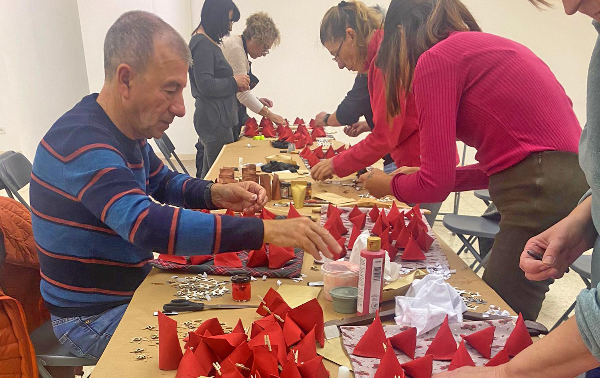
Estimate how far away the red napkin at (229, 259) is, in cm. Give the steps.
Opposite edges: (213, 260), (241, 260)
True size ≈ 9.0 cm
Size in the image = 241 - 213 = 28 px
Focal length ≈ 460 px
Depth = focal length · true size / size in the image = 460 · 9.0 / 28 = 147.9 cm
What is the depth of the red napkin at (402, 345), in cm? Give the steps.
Opposite edges: (411, 327), (411, 358)
True size ≈ 7.0 cm
Size in the image = 358 - 327 = 31 px
Depth = focal length · true size / size in the image = 460 · 7.0 / 31 = 103.9 cm
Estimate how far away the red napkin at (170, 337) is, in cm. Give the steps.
Opposite edges: (169, 317), (171, 370)
True size ≈ 11.4 cm
Size in the image = √((171 - 169)² + (370 - 317)²) = 53 px
Depth = focal length · true size / size in the image = 460 · 11.4 / 53 = 98.9 cm
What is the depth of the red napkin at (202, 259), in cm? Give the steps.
Opposite edges: (189, 260), (213, 258)
True size ≈ 7.6 cm
Size in the image = √((213 - 189)² + (260 - 258)²) = 24 px
Depth = focal length · true size / size in the image = 460 · 7.6 / 24 = 145.7 cm
